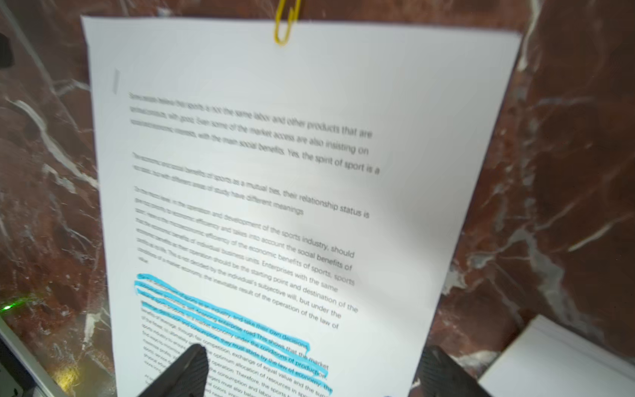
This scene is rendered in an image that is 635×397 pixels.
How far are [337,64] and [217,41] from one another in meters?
0.060

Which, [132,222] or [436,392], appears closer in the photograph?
[436,392]

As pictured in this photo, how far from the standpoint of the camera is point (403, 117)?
0.103 meters

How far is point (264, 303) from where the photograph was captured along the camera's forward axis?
14.2cm

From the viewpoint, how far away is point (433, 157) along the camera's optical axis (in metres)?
0.103

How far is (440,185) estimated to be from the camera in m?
0.103

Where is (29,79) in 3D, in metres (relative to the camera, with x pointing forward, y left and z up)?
(0.172, 0.195, 0.075)

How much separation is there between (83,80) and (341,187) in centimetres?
17.2

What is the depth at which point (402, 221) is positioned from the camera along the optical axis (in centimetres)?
11.1

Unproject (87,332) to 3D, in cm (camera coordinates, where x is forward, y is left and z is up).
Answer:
(20.9, 19.8, -10.8)

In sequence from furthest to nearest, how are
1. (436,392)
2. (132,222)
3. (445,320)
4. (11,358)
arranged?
(11,358)
(132,222)
(445,320)
(436,392)

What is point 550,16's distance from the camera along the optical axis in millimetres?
85

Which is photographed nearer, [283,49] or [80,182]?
[283,49]

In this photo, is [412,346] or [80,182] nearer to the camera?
[412,346]

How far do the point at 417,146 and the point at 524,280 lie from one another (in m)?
0.064

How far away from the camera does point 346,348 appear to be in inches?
5.12

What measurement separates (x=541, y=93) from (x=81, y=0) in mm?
227

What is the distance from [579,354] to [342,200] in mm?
107

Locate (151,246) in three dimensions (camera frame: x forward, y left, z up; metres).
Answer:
(0.163, 0.109, -0.030)

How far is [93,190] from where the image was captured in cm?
17.2

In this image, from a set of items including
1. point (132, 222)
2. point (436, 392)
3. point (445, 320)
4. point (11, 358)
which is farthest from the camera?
point (11, 358)

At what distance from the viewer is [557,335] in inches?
3.87

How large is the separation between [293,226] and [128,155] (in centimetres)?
11.4
